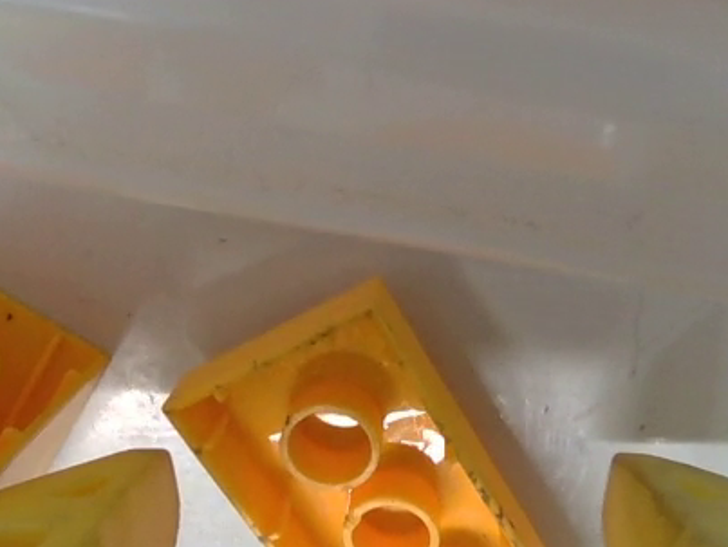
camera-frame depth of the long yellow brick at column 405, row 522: 10 cm
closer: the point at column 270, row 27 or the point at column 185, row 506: the point at column 270, row 27
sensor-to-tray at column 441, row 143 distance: 9 cm
